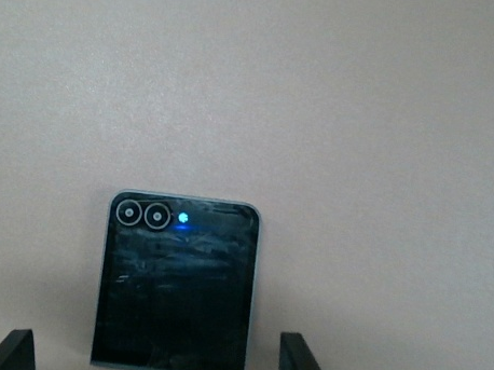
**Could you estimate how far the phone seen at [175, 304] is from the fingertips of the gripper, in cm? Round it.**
3cm

